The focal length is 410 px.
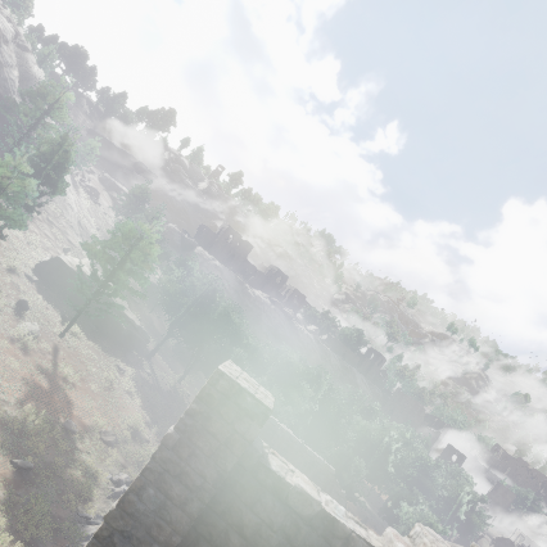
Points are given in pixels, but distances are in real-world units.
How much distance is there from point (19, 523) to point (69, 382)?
11.8m

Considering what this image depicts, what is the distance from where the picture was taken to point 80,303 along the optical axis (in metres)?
40.1

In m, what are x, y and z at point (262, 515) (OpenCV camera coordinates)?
(-0.20, 4.46, 7.53)

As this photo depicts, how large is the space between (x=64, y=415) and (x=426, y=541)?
24190 mm

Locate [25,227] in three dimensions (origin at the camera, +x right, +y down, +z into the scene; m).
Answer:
(-15.21, -2.77, 25.40)

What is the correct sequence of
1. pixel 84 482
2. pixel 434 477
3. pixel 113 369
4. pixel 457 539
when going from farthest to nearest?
pixel 457 539 > pixel 434 477 > pixel 113 369 > pixel 84 482

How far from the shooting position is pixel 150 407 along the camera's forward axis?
120 feet

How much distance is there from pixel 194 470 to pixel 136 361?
37235 mm

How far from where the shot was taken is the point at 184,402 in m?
44.9

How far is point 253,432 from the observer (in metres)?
7.33

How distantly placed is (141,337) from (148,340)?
3.56ft

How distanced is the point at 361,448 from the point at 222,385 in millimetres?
58390

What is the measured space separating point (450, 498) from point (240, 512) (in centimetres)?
7600

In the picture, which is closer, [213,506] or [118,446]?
[213,506]

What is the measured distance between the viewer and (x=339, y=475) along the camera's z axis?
156 feet

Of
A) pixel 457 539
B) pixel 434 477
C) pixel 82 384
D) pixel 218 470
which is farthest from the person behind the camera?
pixel 457 539

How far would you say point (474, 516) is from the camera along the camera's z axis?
221 ft

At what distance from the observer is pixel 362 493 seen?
159ft

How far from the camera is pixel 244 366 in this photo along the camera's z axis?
4432 centimetres

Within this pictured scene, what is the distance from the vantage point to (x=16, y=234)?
131 ft

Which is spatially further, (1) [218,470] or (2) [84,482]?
(2) [84,482]

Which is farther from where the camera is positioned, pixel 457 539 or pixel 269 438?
pixel 457 539

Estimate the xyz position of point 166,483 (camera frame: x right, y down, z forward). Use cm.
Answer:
(-191, 375, 732)
